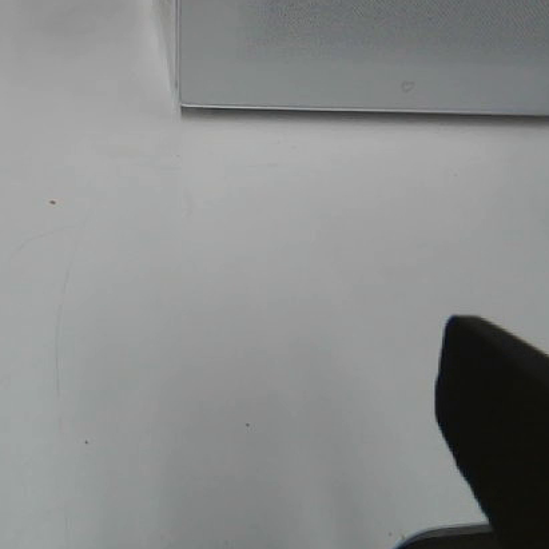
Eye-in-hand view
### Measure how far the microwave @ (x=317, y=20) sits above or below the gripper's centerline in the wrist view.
38 millimetres up

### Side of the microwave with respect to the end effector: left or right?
right

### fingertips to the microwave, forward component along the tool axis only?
404 millimetres

